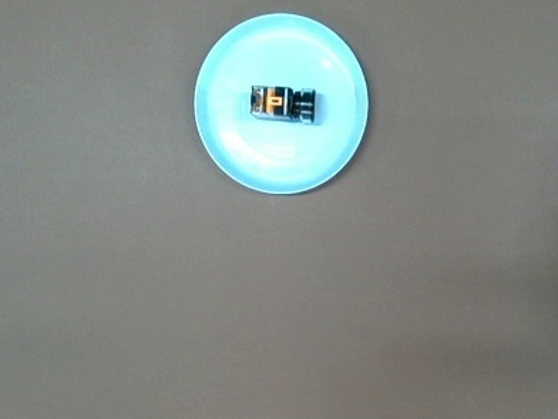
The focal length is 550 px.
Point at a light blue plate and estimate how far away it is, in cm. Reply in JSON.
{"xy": [276, 50], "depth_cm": 58.8}
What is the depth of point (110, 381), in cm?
65.5
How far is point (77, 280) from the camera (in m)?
0.64
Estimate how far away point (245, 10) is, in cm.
58.8
